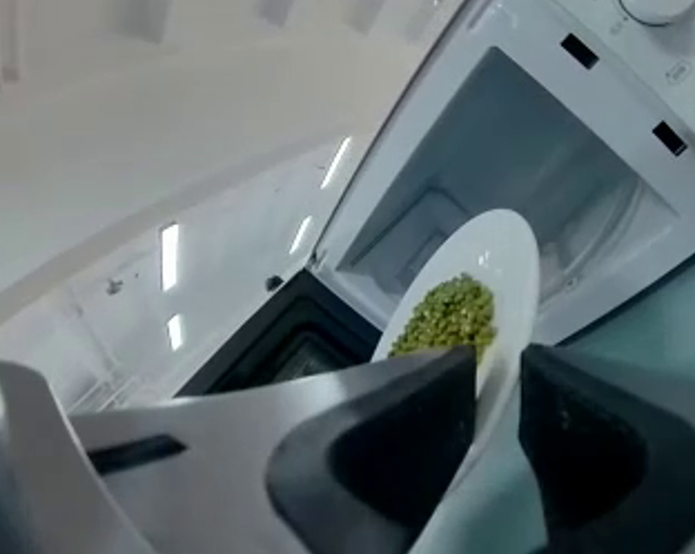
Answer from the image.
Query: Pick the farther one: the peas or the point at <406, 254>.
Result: the point at <406, 254>
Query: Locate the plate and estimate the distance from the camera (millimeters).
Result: <502, 272>, 133 mm
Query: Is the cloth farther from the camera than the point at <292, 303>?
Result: no cloth visible
